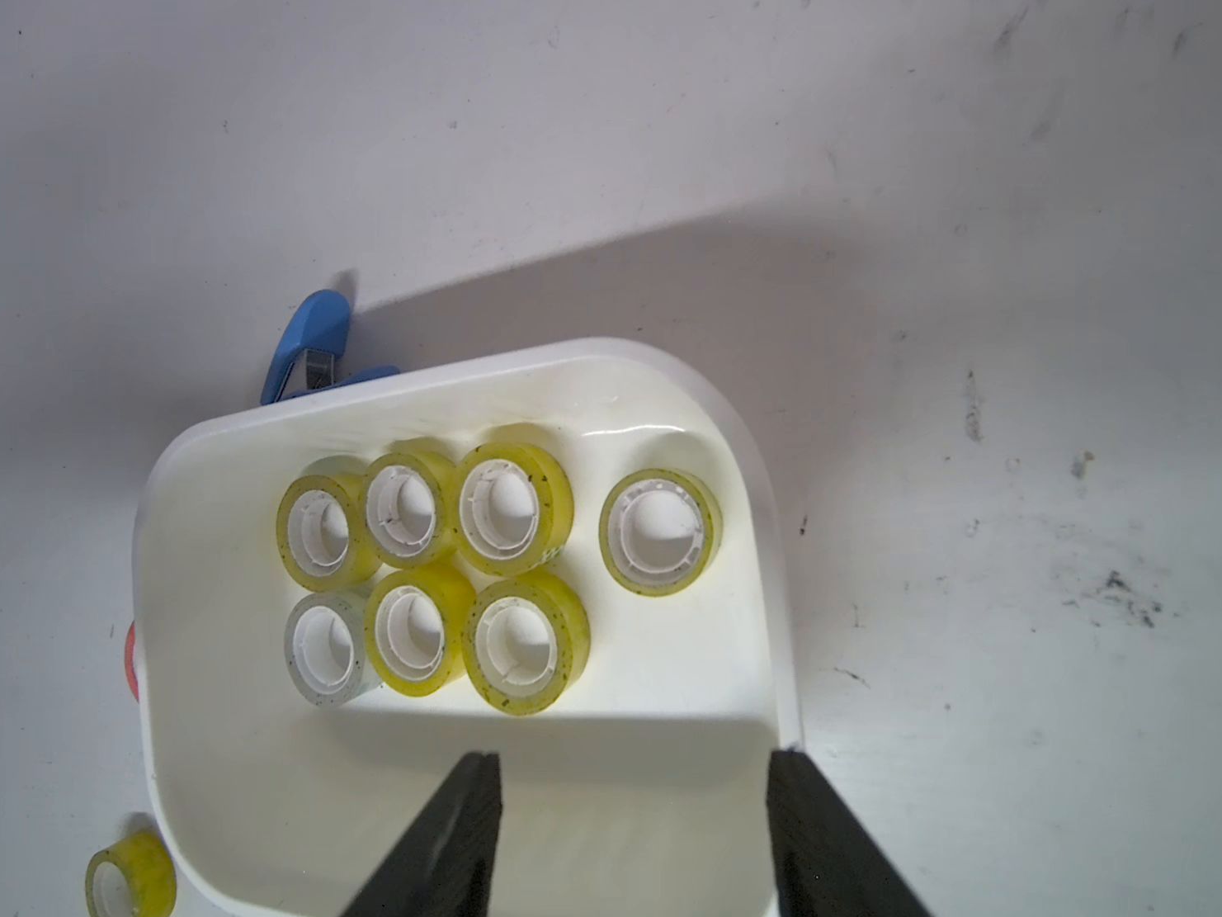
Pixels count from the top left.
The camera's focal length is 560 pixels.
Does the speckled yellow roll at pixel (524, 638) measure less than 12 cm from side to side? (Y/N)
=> Y
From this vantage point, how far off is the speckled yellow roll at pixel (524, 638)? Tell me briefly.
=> The speckled yellow roll at pixel (524, 638) appears at a camera distance of 233 mm.
